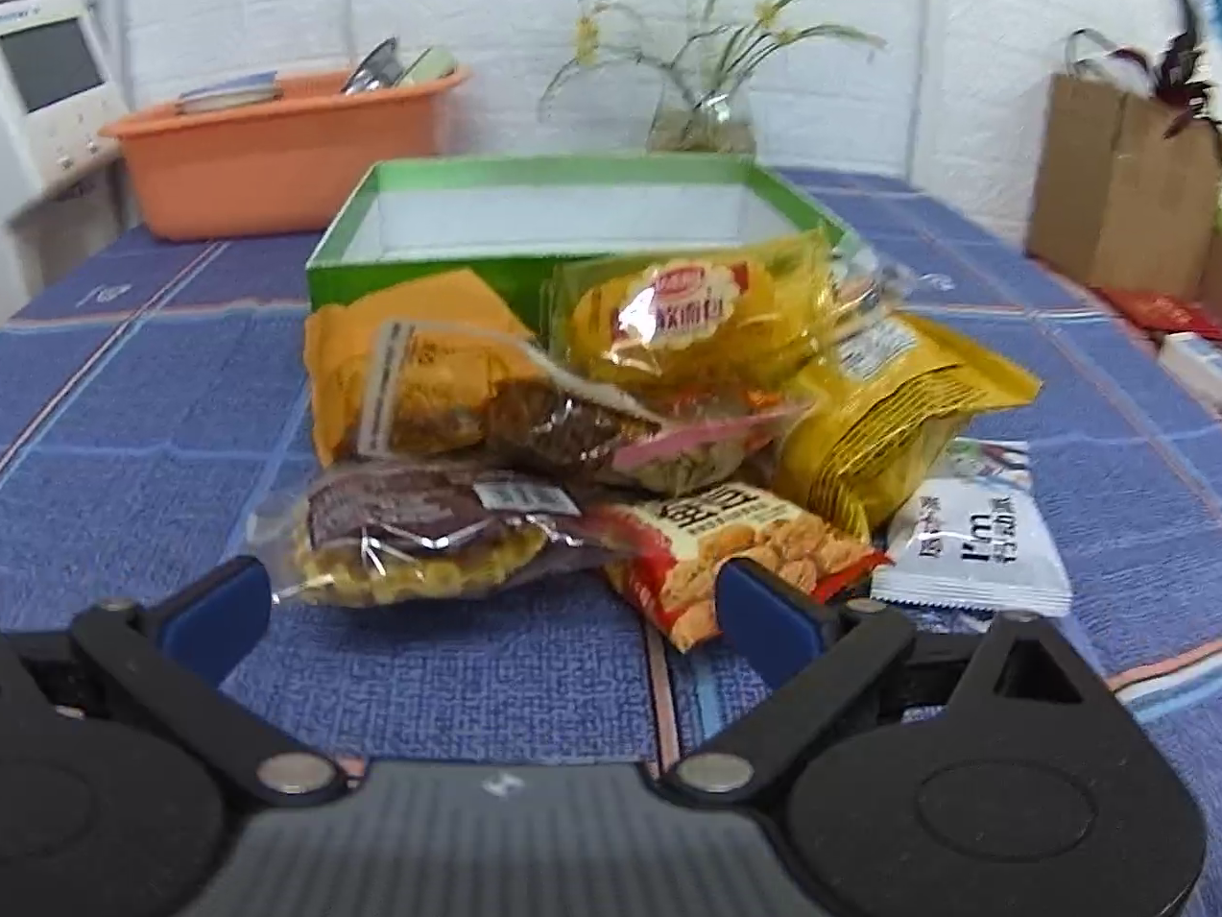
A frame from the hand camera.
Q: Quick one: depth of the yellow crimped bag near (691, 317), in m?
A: 0.24 meters
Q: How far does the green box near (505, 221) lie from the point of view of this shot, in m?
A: 0.52 meters
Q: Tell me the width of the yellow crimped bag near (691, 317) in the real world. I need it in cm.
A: 5 centimeters
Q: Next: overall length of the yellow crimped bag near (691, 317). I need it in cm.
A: 11 centimeters
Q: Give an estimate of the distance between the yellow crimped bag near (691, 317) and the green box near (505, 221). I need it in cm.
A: 31 centimeters
